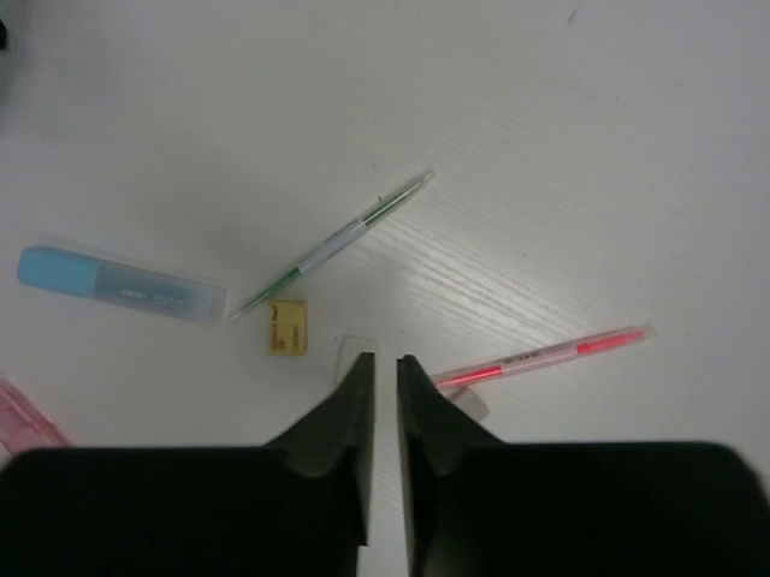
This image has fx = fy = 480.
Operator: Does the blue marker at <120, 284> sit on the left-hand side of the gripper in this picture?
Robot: yes
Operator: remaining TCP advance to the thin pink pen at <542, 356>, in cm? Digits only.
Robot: 8.1
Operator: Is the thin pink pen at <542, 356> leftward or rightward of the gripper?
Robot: right
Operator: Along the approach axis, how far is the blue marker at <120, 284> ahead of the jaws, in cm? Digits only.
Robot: 10.8
